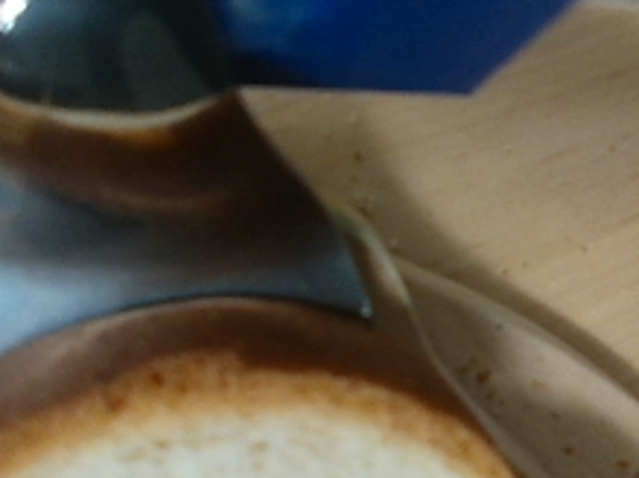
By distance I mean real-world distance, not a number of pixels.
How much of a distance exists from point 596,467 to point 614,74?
5.0cm

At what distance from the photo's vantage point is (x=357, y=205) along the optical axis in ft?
0.372

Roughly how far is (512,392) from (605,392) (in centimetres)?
1.1

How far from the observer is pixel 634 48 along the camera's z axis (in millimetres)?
115

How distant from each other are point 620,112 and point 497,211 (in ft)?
0.069

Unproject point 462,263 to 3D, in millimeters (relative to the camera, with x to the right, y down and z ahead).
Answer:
(19, 3, 116)

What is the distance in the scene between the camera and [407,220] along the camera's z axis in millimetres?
114

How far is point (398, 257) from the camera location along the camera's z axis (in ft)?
0.377

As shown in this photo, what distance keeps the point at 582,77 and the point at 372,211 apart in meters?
0.033

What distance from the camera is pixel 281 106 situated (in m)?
0.110

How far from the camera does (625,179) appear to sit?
117mm

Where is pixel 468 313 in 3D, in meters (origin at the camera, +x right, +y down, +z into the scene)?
(0.017, 0.008, 0.100)

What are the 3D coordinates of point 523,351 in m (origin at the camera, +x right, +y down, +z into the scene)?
(0.023, 0.013, 0.101)

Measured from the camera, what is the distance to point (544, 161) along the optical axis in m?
0.116

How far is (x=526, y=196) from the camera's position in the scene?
0.380ft

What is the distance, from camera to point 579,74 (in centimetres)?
11.4
